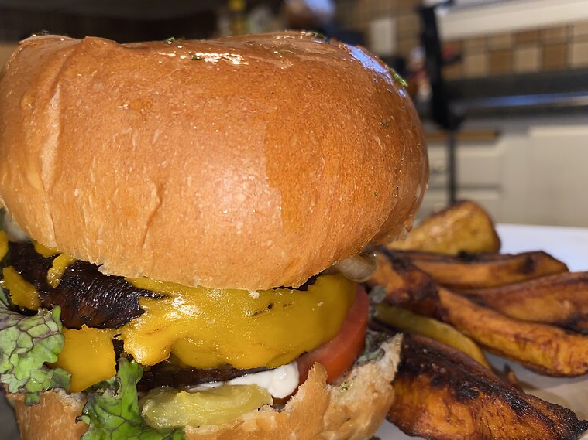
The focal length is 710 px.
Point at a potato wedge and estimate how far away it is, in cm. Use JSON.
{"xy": [492, 324], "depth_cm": 22.7}
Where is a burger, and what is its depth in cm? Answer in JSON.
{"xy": [183, 257], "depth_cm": 16.5}
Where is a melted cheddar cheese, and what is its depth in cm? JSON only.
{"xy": [235, 322], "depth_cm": 17.9}
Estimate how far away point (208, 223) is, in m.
0.16
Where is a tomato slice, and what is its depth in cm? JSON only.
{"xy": [340, 342], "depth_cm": 20.0}
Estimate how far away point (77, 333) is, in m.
0.18
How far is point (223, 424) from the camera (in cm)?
17.9
